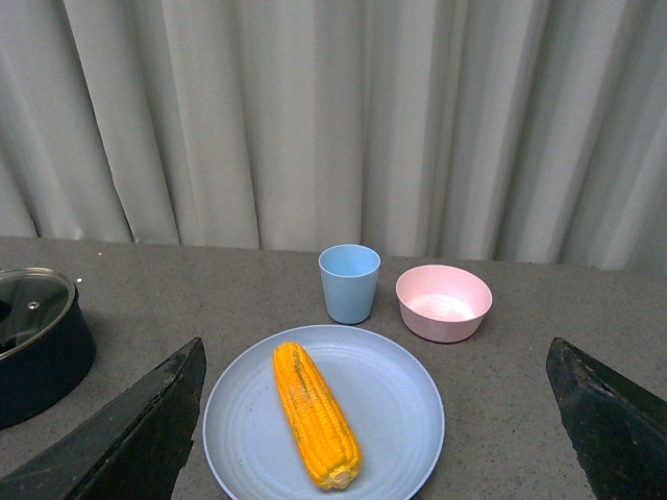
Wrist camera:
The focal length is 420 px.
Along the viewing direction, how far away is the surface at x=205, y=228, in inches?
27.3 in, roughly.

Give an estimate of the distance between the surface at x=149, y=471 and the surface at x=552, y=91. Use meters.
It comes to 0.651 m.

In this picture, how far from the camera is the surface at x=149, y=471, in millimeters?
The camera is 76 mm from the surface at x=149, y=471.

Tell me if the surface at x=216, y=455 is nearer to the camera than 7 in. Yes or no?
no

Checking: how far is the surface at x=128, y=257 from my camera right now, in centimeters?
Around 68.8 cm.

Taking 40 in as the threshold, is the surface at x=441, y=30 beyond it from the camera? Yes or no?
no

